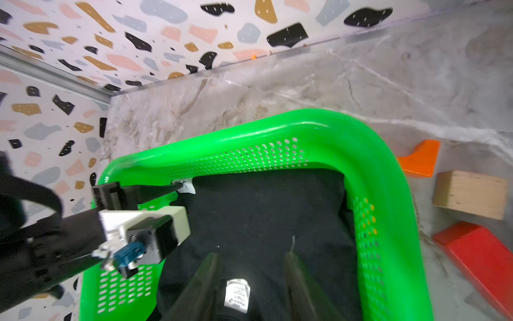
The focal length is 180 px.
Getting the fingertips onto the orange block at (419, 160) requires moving 0.142 m to the right, 0.018 m up and 0.076 m forward.
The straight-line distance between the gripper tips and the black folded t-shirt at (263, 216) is 0.109 m.
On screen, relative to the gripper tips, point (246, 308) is lower.
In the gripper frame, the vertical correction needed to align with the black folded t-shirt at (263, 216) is 0.057 m down.
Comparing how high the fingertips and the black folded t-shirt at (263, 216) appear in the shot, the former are lower.
